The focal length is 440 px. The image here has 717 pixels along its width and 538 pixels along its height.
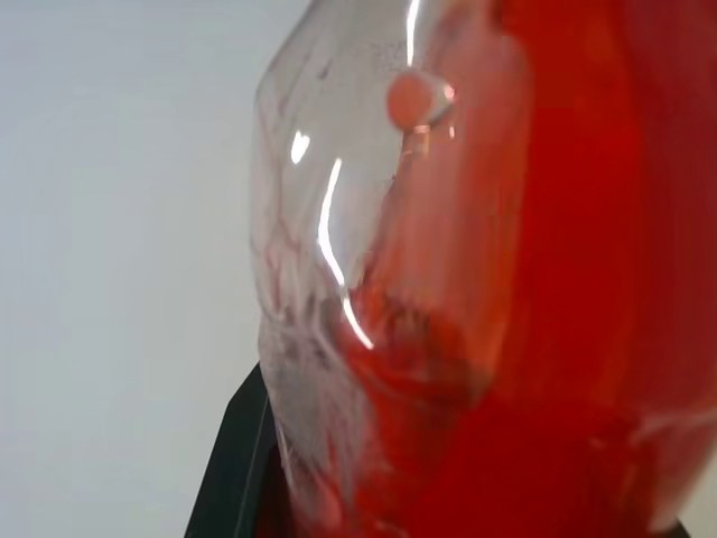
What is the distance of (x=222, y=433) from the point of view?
0.068m

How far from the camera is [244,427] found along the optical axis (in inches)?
2.69

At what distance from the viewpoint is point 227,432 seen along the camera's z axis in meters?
0.068
